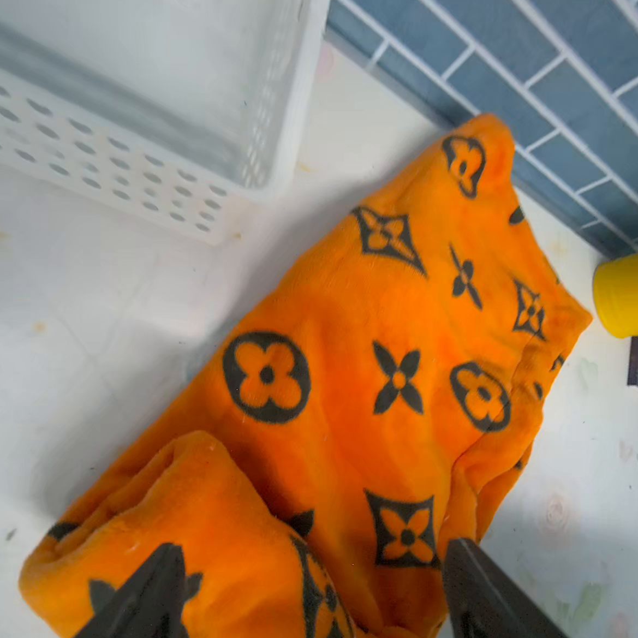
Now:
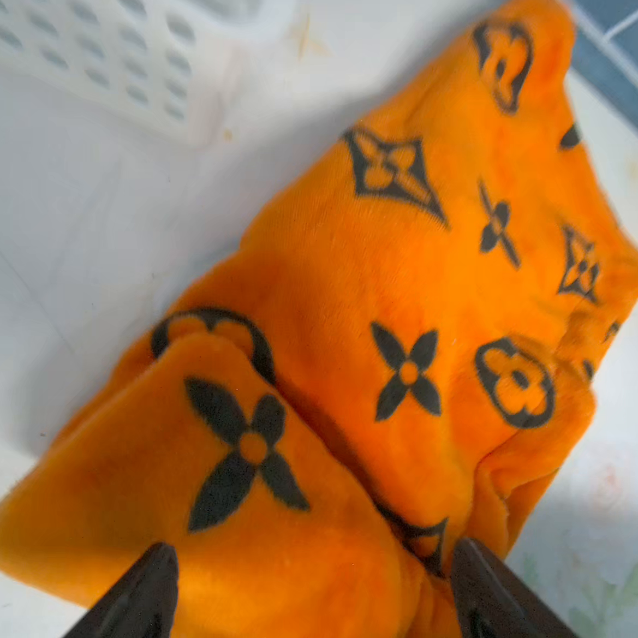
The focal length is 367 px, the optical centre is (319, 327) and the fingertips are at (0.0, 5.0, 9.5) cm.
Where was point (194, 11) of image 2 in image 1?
[230, 184]
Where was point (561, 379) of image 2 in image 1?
[516, 395]
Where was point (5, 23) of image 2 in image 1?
[92, 177]
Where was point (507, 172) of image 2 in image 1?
[470, 239]
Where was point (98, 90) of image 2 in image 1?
[149, 212]
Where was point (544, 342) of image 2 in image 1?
[504, 367]
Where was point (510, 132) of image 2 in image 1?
[471, 211]
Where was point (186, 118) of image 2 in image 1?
[211, 230]
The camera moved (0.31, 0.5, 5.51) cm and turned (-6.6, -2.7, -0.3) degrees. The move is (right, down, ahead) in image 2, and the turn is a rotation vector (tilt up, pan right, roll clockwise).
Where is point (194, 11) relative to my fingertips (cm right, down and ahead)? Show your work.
Same point in image 1: (230, 184)
Lens distortion: small
With the camera's turn undone = (230, 184) rotated by (6.6, 2.7, 0.3) degrees = (245, 134)
Shift in y = 134 - 11 = 123 px
Pixels from centre = 134 - 327 = -193 px
Depth = (focal length * move down - pixels from centre * move ahead) / shift = (367 * 0.5 - (-193) * 5.51) / 123 = (183.5 - (-1063.43)) / 123 = 1246.93 / 123 = 10.1 cm
Right of the camera: about -3.4 cm
Down from the camera: about -8.2 cm
From the fingertips = (right, down, depth) - fingertips = (-3.4, -8.2, 10.1) - (0.0, 5.0, 9.5) = (-3.4, -13.2, 0.6) cm
Would the fingertips close on that exact spot? no
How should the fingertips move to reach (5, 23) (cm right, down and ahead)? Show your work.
Same point in image 1: (92, 177)
Lens distortion: small
With the camera's turn undone = (92, 177) rotated by (6.6, 2.7, 0.3) degrees = (104, 129)
Shift in y = 129 - 23 = 106 px
Pixels from centre = 129 - 327 = -198 px
Depth = (focal length * move down - pixels from centre * move ahead) / shift = (367 * 0.5 - (-198) * 5.51) / 106 = (183.5 - (-1090.98)) / 106 = 1274.48 / 106 = 12.0 cm
Right of the camera: about -10.2 cm
Down from the camera: about -9.4 cm
From the fingertips = (right, down, depth) - fingertips = (-10.2, -9.4, 12.0) - (0.0, 5.0, 9.5) = (-10.2, -14.4, 2.5) cm
Would the fingertips close on that exact spot? no
